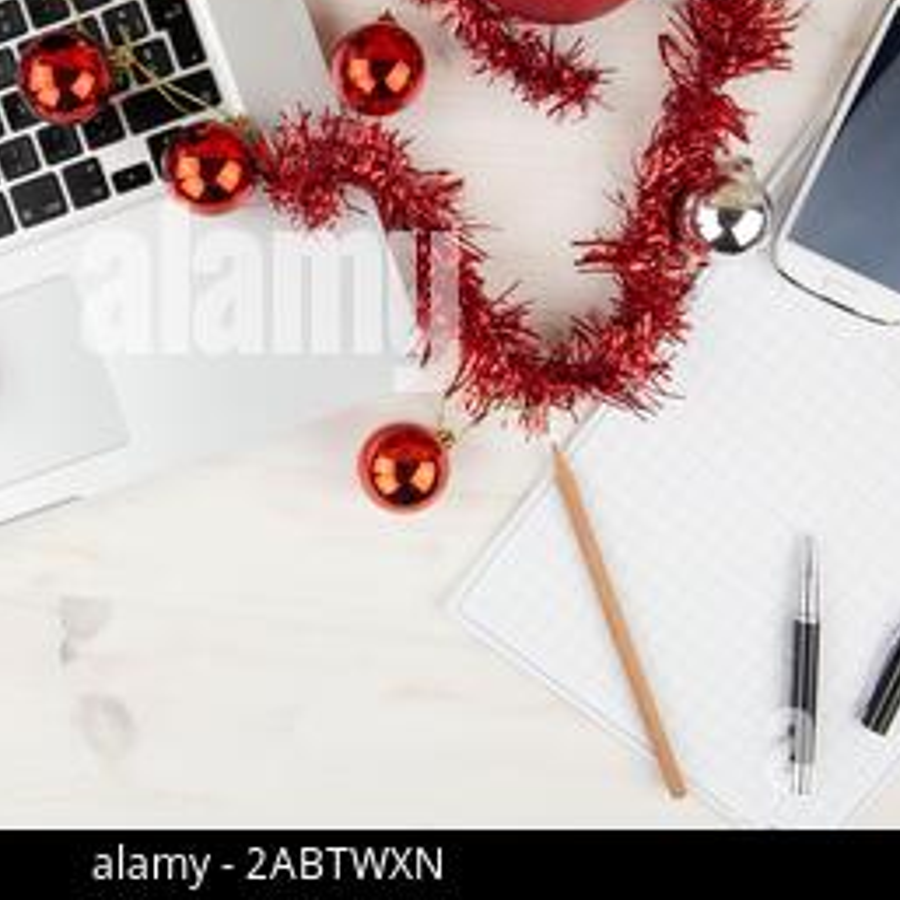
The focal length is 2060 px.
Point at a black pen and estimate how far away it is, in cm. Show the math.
Location: (803, 677)
Opposite edges: (800, 793), (810, 537)
Size in the image = √((810 - 800)² + (793 - 537)²) = 256 px
Real size ≈ 11.4 cm
Distance from the camera = focal length · real size / size in the image = 2060 · 11.4 / 256 = 91.7 cm
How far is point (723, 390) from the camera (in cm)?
91.3
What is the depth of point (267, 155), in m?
0.866
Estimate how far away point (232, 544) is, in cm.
92.3
